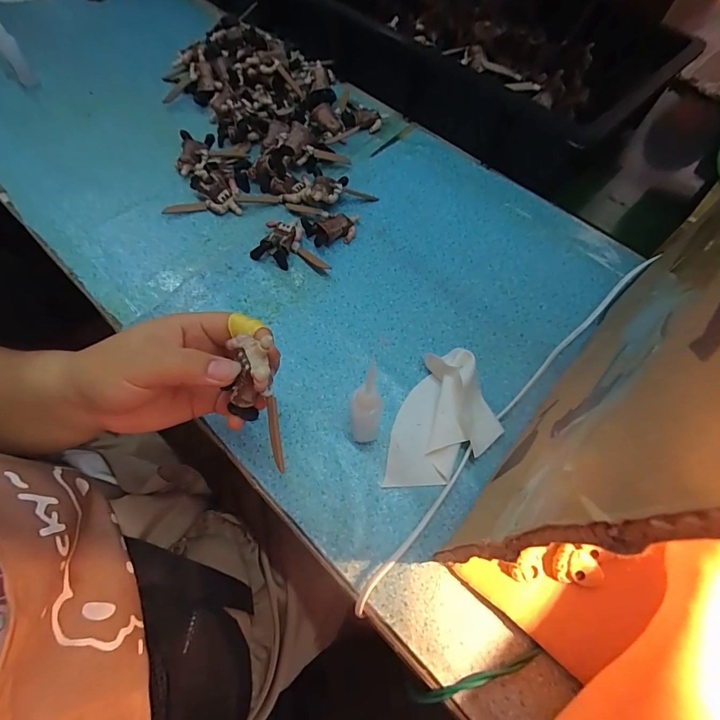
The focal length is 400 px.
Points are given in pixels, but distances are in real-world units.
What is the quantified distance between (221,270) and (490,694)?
396mm

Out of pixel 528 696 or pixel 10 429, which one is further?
pixel 10 429

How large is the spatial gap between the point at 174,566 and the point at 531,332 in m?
0.380

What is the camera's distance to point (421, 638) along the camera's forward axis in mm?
258

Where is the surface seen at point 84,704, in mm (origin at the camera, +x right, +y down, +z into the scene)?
(-141, 176, 204)

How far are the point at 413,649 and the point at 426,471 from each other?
114mm

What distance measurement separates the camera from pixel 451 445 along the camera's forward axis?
1.019ft

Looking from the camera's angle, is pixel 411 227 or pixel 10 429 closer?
pixel 10 429

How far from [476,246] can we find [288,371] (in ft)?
0.790

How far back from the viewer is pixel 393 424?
32.6 centimetres

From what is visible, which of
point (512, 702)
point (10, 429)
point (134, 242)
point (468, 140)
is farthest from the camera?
point (468, 140)

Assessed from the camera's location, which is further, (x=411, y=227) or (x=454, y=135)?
(x=454, y=135)

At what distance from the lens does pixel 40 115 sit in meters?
0.501

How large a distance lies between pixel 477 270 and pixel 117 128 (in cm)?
49.1

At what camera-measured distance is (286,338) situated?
1.189ft

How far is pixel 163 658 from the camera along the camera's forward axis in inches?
11.27

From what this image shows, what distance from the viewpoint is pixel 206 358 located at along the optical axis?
229 millimetres

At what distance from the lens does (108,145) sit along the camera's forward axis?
492 mm

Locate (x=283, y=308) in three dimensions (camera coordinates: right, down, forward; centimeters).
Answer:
(-7.2, -4.9, 37.6)

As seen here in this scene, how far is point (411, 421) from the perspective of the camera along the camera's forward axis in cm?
32.7

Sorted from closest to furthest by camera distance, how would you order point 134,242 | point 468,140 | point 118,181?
point 134,242, point 118,181, point 468,140

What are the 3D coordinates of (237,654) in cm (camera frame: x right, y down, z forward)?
(-11.0, 26.4, 35.8)

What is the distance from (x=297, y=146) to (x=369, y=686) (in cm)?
93.1
